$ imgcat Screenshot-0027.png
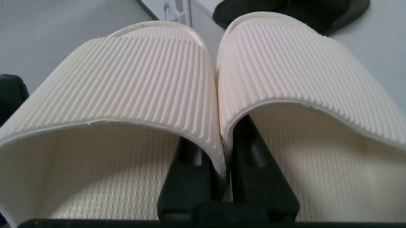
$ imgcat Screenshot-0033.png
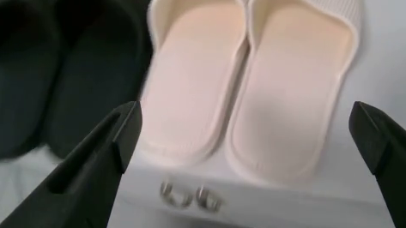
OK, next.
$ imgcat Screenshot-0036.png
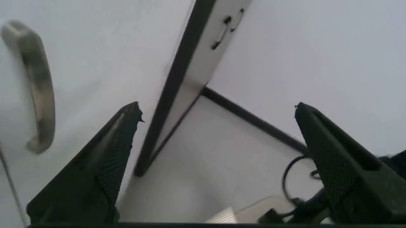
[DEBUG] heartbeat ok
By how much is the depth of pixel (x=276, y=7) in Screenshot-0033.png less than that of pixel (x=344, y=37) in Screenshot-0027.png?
4.4 centimetres.
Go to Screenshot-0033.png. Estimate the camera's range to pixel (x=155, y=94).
Roughly 28.6 centimetres.
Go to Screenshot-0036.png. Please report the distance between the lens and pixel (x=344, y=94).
Roughly 92.6 centimetres.
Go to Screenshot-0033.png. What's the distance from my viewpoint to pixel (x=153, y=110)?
Roughly 27.6 centimetres.
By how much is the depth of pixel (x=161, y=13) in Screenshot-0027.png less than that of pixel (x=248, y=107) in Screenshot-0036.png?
34.2 centimetres.
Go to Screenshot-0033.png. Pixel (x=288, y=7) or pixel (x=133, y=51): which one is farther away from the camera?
Pixel (x=133, y=51).
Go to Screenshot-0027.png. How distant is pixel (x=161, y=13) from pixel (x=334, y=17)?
Roughly 63.7 centimetres.
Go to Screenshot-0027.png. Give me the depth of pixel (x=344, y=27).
Roughly 32.2 centimetres.
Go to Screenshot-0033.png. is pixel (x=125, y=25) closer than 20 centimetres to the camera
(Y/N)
N.
